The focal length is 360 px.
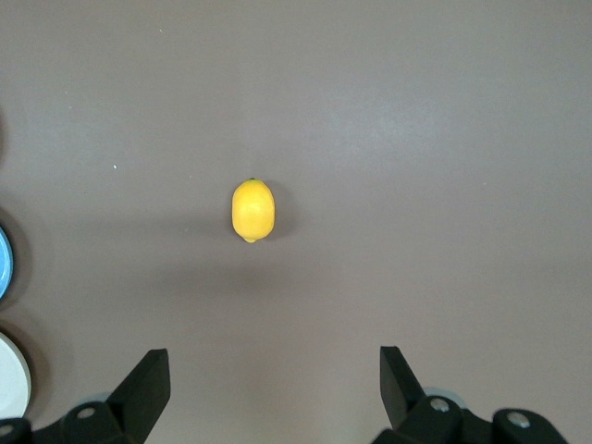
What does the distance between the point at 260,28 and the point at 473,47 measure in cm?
30.3

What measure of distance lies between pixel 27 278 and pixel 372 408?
1.993 ft

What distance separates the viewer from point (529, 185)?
1.737ft

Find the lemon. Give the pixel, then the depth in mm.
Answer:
(252, 209), 489 mm

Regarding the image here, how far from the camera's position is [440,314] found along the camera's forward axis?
565 mm

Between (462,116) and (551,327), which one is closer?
(462,116)

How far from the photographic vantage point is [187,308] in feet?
1.90

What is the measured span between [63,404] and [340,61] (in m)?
0.73

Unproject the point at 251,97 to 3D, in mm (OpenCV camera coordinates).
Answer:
(-69, -185, 524)

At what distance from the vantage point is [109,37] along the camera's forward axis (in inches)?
20.36

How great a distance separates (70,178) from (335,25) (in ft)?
1.51

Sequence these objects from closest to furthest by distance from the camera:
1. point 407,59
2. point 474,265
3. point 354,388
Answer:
point 407,59 < point 474,265 < point 354,388

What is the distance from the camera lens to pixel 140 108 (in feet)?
1.74

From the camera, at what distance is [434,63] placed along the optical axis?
50.7 cm

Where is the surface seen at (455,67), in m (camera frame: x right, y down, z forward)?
(0.225, -0.222, 0.507)

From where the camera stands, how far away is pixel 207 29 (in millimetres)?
511

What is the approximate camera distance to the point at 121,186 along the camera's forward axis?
551 millimetres

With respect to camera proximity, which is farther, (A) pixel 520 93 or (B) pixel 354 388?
(B) pixel 354 388
